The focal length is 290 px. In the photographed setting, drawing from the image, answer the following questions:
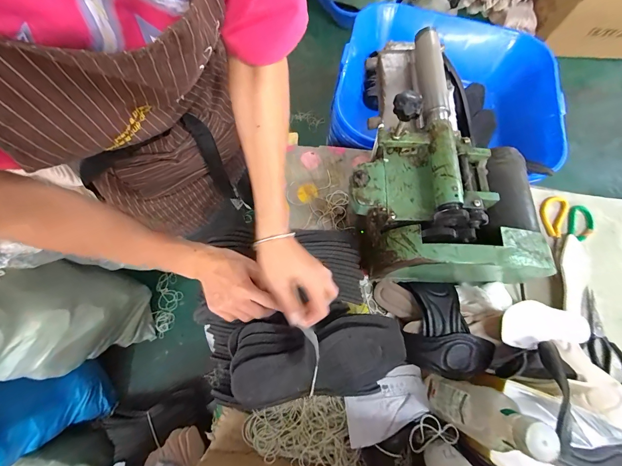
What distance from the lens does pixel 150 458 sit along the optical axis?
832 millimetres

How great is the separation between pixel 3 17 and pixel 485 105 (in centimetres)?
114.5

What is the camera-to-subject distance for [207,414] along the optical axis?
3.568 feet

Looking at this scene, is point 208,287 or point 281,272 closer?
point 281,272

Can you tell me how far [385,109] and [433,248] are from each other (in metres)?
0.243

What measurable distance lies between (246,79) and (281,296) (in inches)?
9.82

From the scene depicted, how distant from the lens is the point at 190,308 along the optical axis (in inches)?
48.55

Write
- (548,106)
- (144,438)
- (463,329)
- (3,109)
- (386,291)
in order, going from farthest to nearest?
(144,438) > (548,106) > (386,291) > (463,329) > (3,109)

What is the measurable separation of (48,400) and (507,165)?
1.303 meters

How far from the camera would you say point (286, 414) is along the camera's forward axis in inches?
20.23

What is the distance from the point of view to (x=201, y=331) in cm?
120.3

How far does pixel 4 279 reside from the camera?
655 mm

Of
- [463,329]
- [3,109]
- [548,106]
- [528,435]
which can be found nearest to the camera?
[3,109]

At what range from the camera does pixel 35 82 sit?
7.06 inches

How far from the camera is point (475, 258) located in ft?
1.266

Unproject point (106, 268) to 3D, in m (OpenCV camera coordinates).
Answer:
(-0.685, 0.117, 0.988)

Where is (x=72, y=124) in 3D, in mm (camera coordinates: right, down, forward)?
(-178, -81, 219)

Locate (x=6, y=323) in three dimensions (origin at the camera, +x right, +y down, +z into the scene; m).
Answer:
(-0.655, 0.195, 0.636)

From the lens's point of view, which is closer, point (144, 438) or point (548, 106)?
point (548, 106)

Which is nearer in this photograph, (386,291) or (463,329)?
(463,329)

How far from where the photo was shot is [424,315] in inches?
20.01

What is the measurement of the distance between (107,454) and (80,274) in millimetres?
602

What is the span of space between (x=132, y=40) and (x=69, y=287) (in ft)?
2.708
